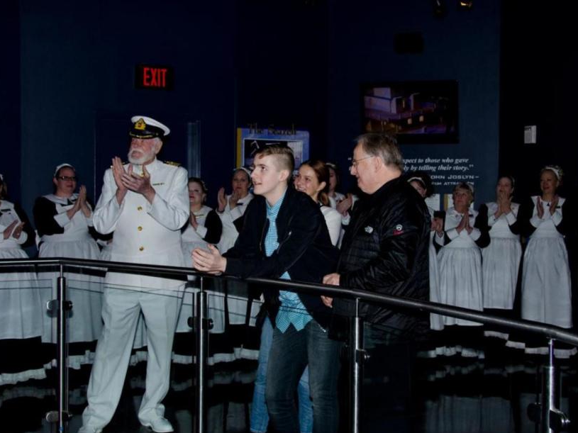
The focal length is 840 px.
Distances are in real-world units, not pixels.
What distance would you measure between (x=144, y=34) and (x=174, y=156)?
131 cm

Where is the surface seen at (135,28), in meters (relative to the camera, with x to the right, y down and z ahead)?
(-1.58, -1.93, 8.63)

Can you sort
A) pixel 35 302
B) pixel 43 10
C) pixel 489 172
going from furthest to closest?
pixel 489 172, pixel 43 10, pixel 35 302

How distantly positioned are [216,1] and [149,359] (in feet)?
17.8

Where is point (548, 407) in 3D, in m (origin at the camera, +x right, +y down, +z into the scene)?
(0.85, 0.63, 2.75)

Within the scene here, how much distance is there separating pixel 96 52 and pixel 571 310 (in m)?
5.30

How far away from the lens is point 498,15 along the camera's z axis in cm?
970

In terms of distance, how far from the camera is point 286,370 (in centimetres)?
371

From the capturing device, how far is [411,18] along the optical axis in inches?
394

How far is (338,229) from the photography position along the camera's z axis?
16.0 feet

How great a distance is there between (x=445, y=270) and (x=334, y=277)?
191 inches

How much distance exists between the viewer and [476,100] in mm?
9775

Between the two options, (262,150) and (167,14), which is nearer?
(262,150)

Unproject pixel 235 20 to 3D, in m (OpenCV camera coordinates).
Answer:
(-0.58, -2.15, 9.19)

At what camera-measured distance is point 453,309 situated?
292cm

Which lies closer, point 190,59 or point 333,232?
point 333,232

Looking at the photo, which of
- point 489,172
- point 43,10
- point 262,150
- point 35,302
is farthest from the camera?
point 489,172

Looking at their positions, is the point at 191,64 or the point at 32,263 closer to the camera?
the point at 32,263

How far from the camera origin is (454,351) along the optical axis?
5.38 metres

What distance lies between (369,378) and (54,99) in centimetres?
578

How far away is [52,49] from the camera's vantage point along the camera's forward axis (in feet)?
27.0

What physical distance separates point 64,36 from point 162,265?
15.1 ft

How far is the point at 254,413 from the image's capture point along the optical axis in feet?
14.8
